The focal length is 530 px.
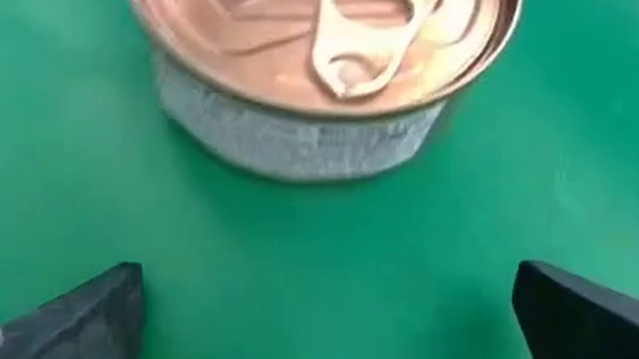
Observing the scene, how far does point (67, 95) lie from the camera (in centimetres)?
12.3

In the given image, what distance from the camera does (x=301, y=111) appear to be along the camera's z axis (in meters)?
0.09

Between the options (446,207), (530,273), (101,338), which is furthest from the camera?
(446,207)

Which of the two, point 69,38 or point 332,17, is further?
point 69,38

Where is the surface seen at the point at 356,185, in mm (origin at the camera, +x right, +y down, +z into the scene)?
(9, 2, 124)

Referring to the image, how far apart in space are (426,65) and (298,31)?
0.02 m

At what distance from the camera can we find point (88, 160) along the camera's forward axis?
0.382 feet

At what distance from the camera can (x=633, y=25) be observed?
16.2 cm

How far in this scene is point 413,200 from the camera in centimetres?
12.4

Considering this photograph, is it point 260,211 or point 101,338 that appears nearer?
point 101,338

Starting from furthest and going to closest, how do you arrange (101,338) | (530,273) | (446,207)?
(446,207), (530,273), (101,338)

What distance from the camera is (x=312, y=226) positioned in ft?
0.39

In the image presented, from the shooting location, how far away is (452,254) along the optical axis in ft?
0.39

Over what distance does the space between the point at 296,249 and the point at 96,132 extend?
0.05 meters

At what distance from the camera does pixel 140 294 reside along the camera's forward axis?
98 millimetres

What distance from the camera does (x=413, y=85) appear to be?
97 millimetres

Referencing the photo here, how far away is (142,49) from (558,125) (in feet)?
0.36

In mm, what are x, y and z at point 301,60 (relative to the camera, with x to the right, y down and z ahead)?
(-3, -21, 95)

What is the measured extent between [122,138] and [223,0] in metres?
0.04

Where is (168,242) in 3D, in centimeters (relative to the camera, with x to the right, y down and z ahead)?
(-3.2, 1.4, 11.1)

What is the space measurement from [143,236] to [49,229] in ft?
0.06

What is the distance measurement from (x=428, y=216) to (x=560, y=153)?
41 mm

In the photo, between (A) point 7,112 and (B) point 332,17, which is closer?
(B) point 332,17
